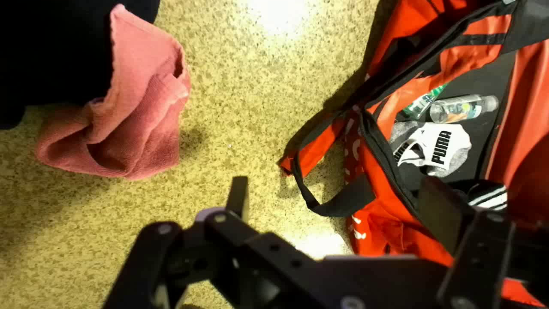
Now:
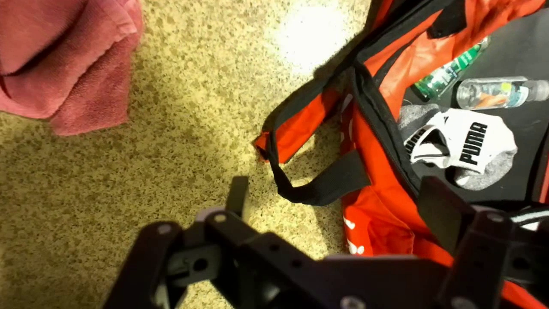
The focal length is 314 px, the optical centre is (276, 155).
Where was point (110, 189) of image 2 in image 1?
[168, 212]
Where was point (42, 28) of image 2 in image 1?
[123, 111]
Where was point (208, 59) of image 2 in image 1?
[240, 103]
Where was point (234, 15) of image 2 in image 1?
[260, 66]
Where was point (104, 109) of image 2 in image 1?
[164, 156]
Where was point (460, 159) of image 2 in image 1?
[432, 159]
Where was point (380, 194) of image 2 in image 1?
[382, 203]
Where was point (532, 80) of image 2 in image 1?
[484, 97]
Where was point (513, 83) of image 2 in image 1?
[470, 103]
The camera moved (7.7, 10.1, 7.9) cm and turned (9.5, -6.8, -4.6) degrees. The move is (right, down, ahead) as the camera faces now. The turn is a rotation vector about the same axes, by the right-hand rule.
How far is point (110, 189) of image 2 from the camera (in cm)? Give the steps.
In image 1: (168, 212)
Lens distortion: small
Without the rotation = (168, 212) rotated by (-9.5, 6.8, 4.6) degrees = (198, 257)
Parallax in x = 198 - 110 = 88 px
Pixels from centre = 198 - 276 = -78 px
Depth = (focal length * move right - pixels from centre * move ahead) / parallax = (314 * 7.7 - (-78) * 7.9) / 88 = (2417.8 - (-616.2)) / 88 = 3034 / 88 = 34.5 cm
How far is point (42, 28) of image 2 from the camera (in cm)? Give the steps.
In image 1: (123, 111)
Lens distortion: small
Without the rotation = (123, 111) rotated by (-9.5, 6.8, 4.6) degrees = (170, 154)
Parallax in x = 170 - 42 = 128 px
Pixels from centre = 170 - 276 = -106 px
Depth = (focal length * move right - pixels from centre * move ahead) / parallax = (314 * 7.7 - (-106) * 7.9) / 128 = (2417.8 - (-837.4)) / 128 = 3255.2 / 128 = 25.4 cm
